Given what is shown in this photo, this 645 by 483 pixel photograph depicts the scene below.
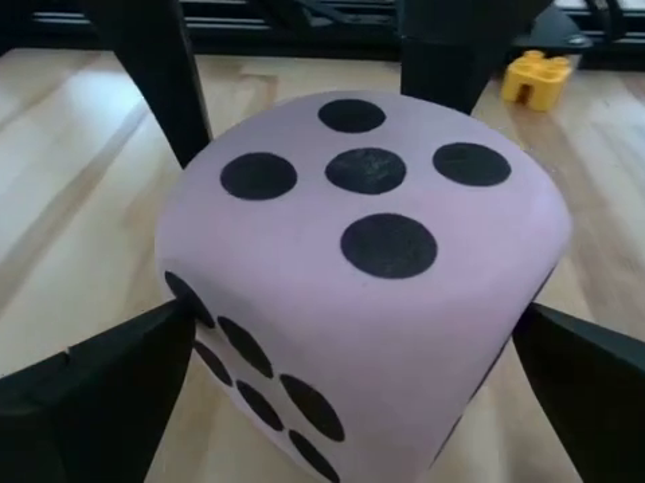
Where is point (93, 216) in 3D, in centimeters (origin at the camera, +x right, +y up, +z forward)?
(-10.6, 1.2, 20.1)

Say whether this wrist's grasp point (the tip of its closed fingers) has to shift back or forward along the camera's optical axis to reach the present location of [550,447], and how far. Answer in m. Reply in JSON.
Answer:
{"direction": "forward", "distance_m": 0.020}

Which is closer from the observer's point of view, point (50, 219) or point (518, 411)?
point (518, 411)

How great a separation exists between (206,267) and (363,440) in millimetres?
43

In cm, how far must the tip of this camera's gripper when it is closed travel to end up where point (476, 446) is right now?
5.9

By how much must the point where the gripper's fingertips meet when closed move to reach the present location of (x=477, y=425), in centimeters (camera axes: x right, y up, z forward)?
(3.8, -3.8, 2.5)

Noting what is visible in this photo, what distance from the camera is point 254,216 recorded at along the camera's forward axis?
80 millimetres

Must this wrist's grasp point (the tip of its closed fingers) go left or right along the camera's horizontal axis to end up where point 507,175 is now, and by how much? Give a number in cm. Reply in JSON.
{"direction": "right", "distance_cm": 2.7}

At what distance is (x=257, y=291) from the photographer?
74 millimetres

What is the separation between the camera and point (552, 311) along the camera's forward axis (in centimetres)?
9.8

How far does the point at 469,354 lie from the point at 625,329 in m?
0.12

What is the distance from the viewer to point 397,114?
99mm

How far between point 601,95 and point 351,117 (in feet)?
0.88

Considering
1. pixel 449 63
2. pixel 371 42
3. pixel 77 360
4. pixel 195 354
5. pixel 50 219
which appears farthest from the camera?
pixel 371 42

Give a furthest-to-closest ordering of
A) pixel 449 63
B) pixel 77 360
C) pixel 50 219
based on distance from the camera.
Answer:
pixel 50 219 → pixel 449 63 → pixel 77 360

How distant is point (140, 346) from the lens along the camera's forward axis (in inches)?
3.13

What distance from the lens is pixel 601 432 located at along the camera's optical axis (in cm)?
7.9

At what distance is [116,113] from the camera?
0.27 m

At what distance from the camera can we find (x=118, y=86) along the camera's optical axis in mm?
294

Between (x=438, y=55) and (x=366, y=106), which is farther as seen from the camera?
(x=438, y=55)

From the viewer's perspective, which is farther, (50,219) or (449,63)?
(50,219)

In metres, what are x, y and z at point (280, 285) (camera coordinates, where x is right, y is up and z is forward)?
(-0.007, -0.007, 0.073)

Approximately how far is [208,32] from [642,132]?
0.29 metres

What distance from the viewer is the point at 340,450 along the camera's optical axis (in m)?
0.09

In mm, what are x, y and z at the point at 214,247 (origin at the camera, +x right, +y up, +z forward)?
(-20, -1, 80)

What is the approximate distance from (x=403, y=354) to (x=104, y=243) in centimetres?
16.2

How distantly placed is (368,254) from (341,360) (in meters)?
0.02
